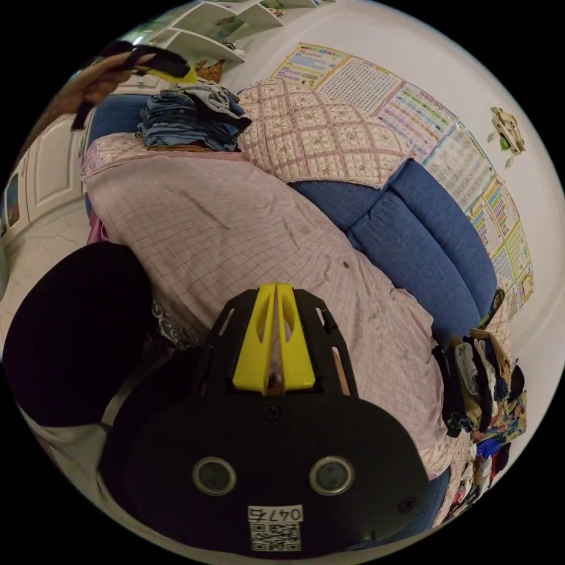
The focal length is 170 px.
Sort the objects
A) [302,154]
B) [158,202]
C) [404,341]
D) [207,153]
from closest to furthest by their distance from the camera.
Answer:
[158,202], [404,341], [207,153], [302,154]

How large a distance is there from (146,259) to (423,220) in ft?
2.94

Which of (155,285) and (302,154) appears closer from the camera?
(155,285)

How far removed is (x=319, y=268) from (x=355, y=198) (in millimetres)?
436

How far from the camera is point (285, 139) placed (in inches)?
20.99

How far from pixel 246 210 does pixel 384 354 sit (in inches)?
17.17

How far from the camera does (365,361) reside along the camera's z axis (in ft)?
0.84

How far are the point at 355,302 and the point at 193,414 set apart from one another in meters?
0.37

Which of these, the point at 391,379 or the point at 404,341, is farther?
the point at 404,341

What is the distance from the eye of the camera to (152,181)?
0.23 metres

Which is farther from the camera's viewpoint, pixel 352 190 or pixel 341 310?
pixel 352 190

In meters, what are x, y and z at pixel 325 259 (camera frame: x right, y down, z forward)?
(0.101, -0.068, 0.402)

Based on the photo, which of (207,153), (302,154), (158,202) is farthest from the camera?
(302,154)

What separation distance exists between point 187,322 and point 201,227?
0.487 ft

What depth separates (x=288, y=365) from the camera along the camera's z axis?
0.07 meters

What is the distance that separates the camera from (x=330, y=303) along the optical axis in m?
0.29

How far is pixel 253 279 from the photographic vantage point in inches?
8.89

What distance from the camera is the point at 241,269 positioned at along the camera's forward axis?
22.4cm

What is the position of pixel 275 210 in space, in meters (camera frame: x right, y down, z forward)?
(-0.028, -0.205, 0.422)

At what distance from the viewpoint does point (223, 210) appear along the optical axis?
294 mm

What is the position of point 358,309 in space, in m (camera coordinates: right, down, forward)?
(0.163, 0.050, 0.345)

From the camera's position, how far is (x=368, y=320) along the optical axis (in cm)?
34.0

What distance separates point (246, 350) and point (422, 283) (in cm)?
77.5
